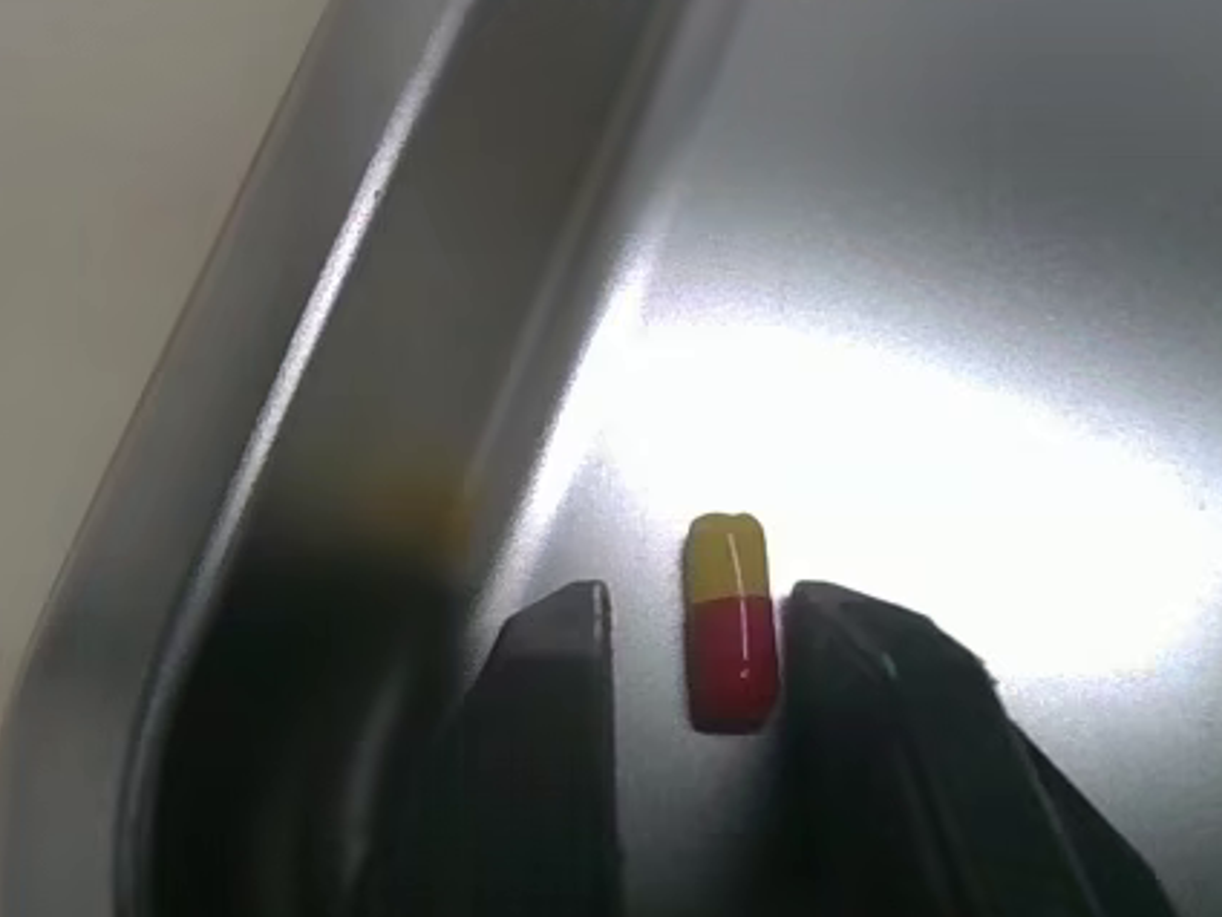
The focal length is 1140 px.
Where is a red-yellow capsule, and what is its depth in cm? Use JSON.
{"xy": [733, 667], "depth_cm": 10.2}
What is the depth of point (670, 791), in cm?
10.6
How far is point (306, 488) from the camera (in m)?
0.09
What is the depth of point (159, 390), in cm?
8.4
